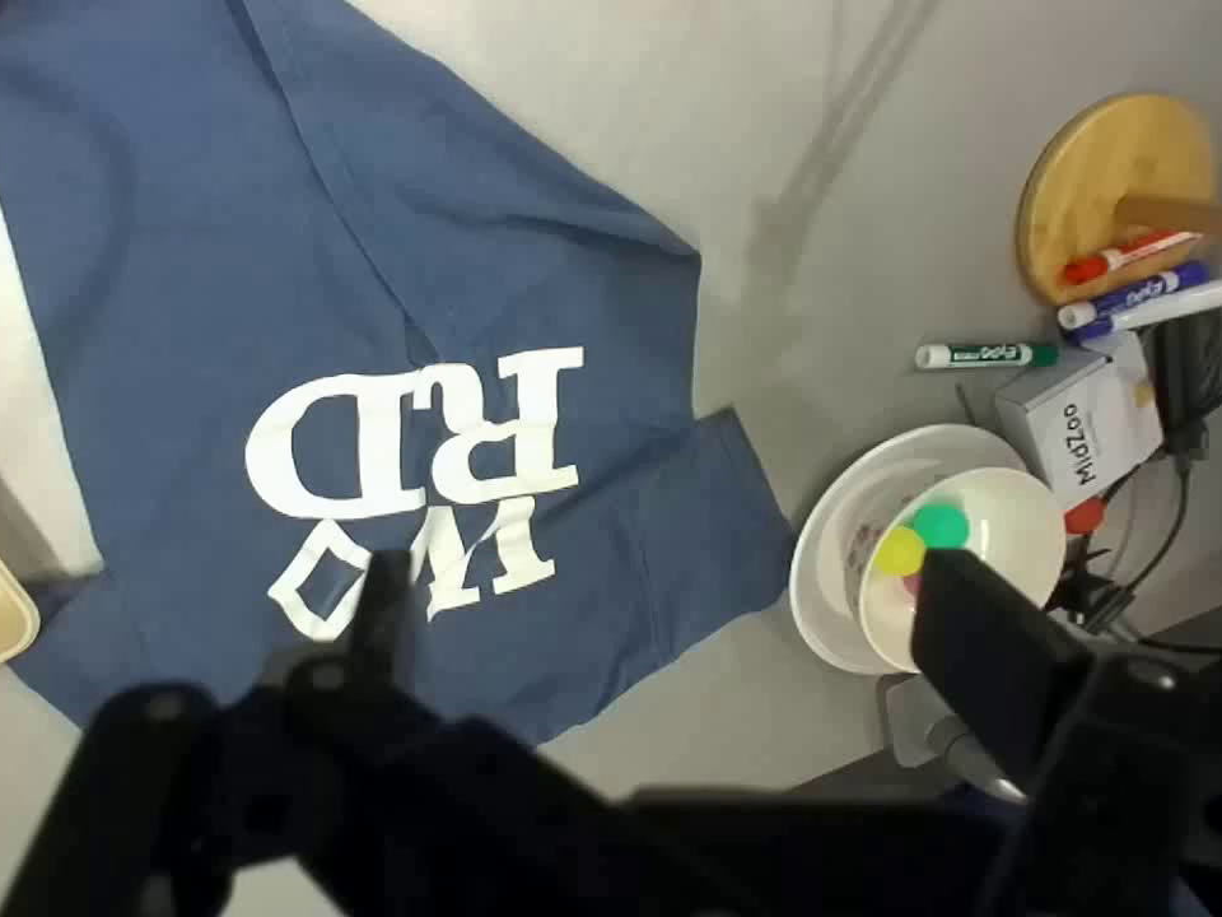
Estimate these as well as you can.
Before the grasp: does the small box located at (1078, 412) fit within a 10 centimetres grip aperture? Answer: nope
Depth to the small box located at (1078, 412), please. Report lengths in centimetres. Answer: roughly 76.0 centimetres
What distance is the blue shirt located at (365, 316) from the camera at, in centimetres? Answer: roughly 61.1 centimetres
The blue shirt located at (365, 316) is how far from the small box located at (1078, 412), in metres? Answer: roughly 0.584 metres
